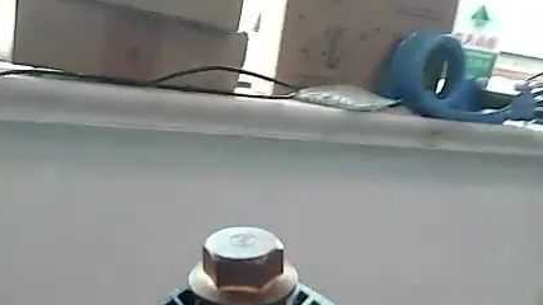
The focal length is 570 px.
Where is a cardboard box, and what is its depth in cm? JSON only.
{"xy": [64, 32], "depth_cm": 37.9}
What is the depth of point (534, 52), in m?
1.241
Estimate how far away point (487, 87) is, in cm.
58.8
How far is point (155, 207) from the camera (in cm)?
45.6
